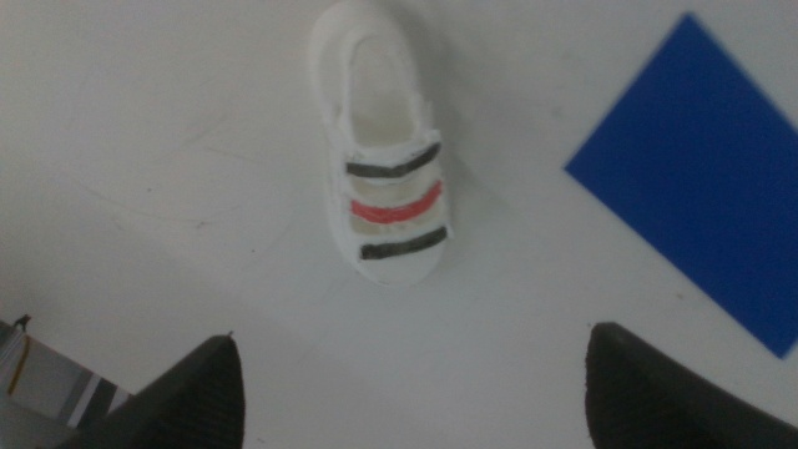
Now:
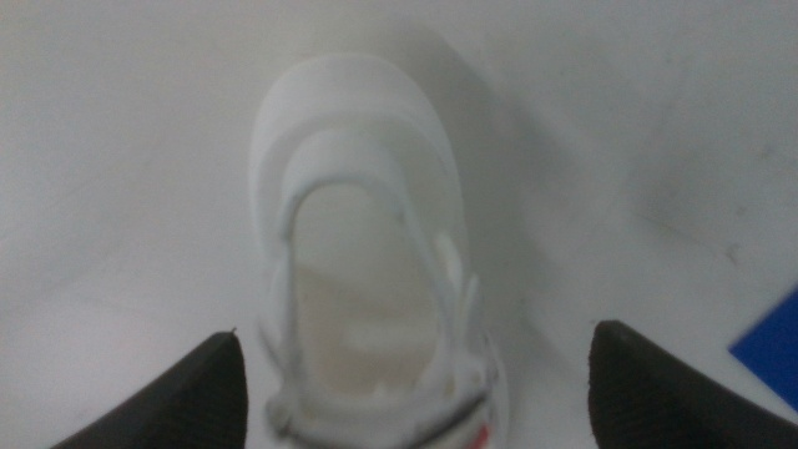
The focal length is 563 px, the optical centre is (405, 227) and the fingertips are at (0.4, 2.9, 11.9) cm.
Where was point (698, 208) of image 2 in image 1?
[536, 86]
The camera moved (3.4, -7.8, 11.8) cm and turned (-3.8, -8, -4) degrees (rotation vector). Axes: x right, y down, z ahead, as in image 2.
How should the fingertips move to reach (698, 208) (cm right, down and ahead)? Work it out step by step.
Match in image 1: (536, 86)
Lens distortion: small
Without the rotation = (536, 86) rotated by (3.8, 8, 4) degrees = (637, 51)
Shift in y = 51 - 208 = -157 px
Pixels from centre = 51 - 227 = -176 px
Depth = (focal length * move down - pixels from centre * move ahead) / shift = (563 * (-7.8) - (-176) * 11.8) / (-157) = (-4391.4 - (-2076.8)) / (-157) = -2314.6 / (-157) = 14.7 cm
Right of the camera = (x - centre x) * depth / focal length = (698 - 405) * 14.7 / 563 = 7.7 cm
Down from the camera = (y - centre y) * depth / focal length = (208 - 227) * 14.7 / 563 = -0.5 cm
Offset = (right, down, depth) - fingertips = (7.7, -0.5, 14.7) - (0.4, 2.9, 11.9) = (7.3, -3.4, 2.8) cm
Would the fingertips close on that exact spot? no
